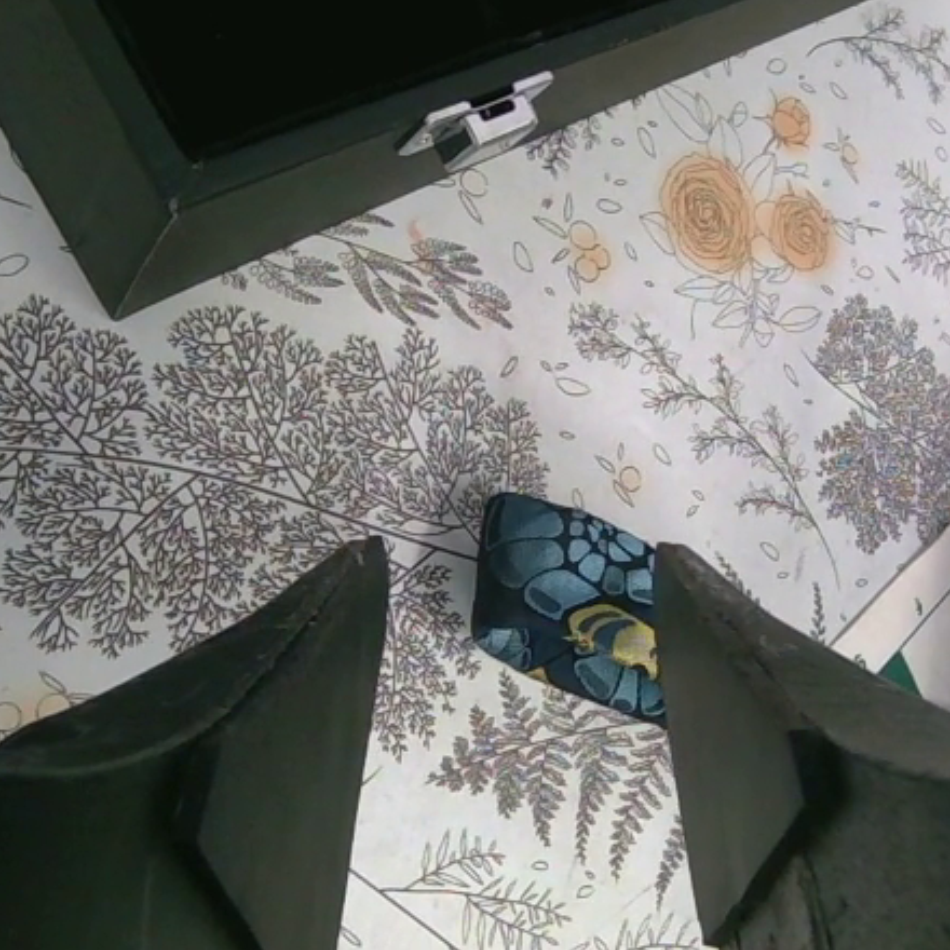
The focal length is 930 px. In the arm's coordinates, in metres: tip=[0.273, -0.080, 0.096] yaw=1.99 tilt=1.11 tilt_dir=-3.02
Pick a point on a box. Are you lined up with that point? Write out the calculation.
Box: pixel (258, 46)
Spot straight below the gripper: (333, 570)
Gap right in the image ≈ -0.028 m
Gap up in the image ≈ 0.121 m
Image right, in the arm's axes = (cos(yaw), sin(yaw)) = (cos(1.99), sin(1.99)) = (-0.407, 0.913)
Image up, in the arm's axes = (-sin(yaw), cos(yaw)) = (-0.913, -0.407)
Move = gap right × image right + gap up × image up = -0.028 × (-0.407, 0.913) + 0.121 × (-0.913, -0.407) = (-0.099, -0.075) m
Target = tip + move = (0.273, -0.080) + (-0.099, -0.075) = (0.174, -0.155) m
Length of the move = √((-0.099)² + (-0.075)²) = 0.124 m
Lined up (within 0.02 m)? 0.124 ≥ 0.02, so no
